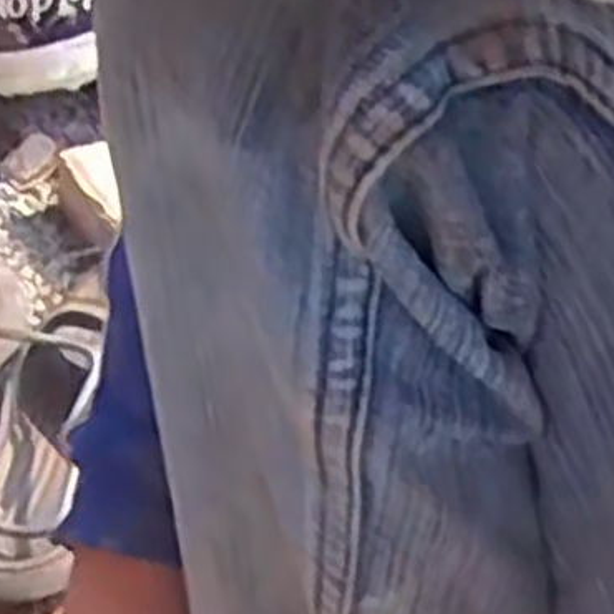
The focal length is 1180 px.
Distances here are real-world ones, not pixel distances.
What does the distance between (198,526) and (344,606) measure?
53 millimetres

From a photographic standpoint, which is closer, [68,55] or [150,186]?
[150,186]

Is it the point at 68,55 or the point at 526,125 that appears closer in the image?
the point at 526,125

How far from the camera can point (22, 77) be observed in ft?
2.954

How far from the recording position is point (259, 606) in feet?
1.095

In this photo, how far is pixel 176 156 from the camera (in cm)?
24.3

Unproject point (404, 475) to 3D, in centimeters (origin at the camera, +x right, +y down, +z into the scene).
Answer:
(2.0, 3.5, 24.8)

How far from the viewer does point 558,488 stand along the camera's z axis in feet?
0.908

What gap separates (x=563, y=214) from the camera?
22.2 centimetres

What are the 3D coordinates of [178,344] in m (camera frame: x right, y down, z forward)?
(-0.031, 0.009, 0.283)

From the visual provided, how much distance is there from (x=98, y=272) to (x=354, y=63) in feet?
2.038

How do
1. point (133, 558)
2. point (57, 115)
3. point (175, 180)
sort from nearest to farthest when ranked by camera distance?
point (175, 180), point (133, 558), point (57, 115)

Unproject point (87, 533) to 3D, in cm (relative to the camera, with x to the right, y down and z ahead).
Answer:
(-6.8, 7.0, 36.0)

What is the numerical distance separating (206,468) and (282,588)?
5.5cm

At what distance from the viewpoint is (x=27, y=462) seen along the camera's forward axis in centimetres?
67.9

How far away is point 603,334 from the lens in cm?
23.8

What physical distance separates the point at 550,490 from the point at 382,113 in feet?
0.387

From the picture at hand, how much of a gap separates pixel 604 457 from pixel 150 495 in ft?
0.508

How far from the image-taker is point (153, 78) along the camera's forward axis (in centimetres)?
23.3

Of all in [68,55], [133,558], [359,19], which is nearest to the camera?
[359,19]

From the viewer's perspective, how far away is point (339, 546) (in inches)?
10.58

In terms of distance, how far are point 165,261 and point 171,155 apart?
31mm

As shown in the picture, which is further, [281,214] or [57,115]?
[57,115]
